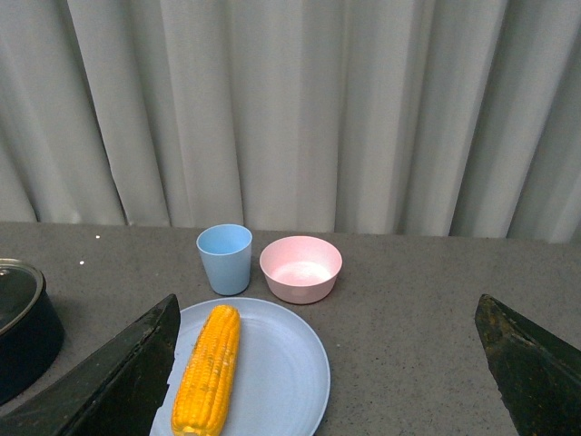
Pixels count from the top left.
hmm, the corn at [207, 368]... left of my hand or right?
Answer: Hmm, left.
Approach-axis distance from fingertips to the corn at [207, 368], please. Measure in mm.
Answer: The corn at [207, 368]: 163 millimetres.
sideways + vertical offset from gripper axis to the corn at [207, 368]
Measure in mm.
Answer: Go 92 millimetres to the left and 238 millimetres down.
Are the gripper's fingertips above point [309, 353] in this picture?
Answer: Yes.
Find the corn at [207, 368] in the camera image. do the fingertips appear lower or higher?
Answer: The fingertips are higher in the camera image.
